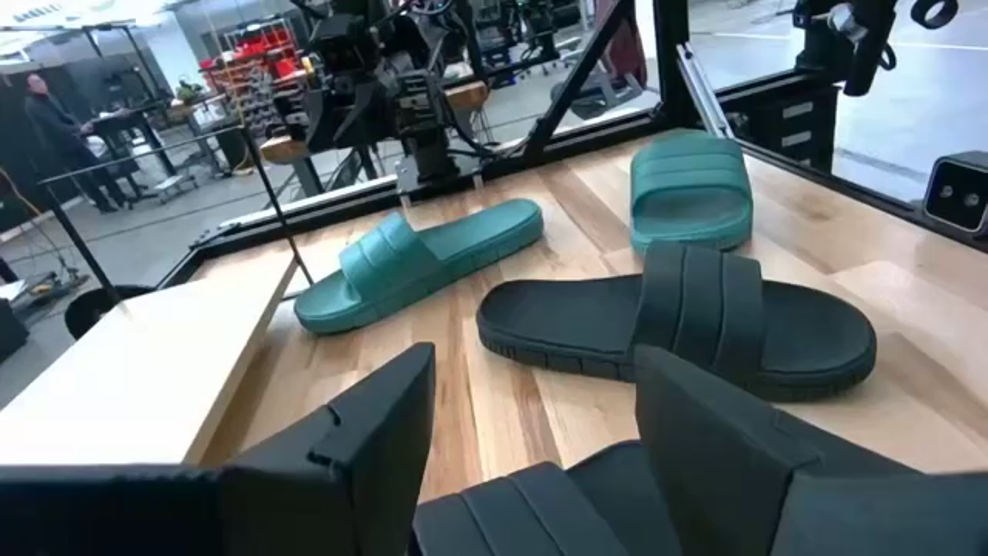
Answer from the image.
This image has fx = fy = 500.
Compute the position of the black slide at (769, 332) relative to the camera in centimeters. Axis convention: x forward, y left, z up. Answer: 29.6, -16.2, -3.0
